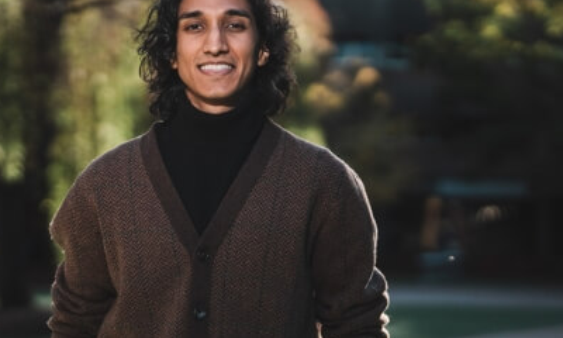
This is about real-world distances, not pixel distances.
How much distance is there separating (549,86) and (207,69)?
27963 mm

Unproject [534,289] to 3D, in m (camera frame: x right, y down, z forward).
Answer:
(6.05, 2.89, 26.58)

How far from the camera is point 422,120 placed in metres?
38.3

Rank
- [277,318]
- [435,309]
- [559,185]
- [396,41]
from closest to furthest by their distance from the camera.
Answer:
[277,318] < [435,309] < [559,185] < [396,41]

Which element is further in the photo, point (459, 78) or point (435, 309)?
point (459, 78)

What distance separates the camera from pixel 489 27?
3088cm

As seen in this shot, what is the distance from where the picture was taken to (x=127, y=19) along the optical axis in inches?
604

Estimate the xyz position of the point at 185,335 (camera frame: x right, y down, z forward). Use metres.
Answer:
(-0.19, 0.33, 2.12)

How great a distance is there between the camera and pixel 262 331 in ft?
7.00

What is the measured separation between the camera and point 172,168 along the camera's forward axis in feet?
7.43

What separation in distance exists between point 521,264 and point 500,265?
0.61 meters

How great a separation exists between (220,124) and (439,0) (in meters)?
30.9

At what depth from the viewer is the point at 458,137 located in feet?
113

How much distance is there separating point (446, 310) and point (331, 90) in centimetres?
1401

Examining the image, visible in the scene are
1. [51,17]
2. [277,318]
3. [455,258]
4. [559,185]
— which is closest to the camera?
[277,318]

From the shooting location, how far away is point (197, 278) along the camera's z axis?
2.12 meters

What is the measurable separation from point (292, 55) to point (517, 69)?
95.3 ft

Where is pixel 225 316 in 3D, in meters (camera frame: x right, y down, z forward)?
(-0.11, 0.29, 2.12)

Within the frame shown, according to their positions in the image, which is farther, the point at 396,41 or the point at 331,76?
the point at 396,41

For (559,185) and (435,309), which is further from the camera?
(559,185)

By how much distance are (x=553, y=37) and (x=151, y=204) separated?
29.7m

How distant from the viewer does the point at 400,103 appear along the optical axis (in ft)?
129

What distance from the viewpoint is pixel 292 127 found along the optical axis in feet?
67.8
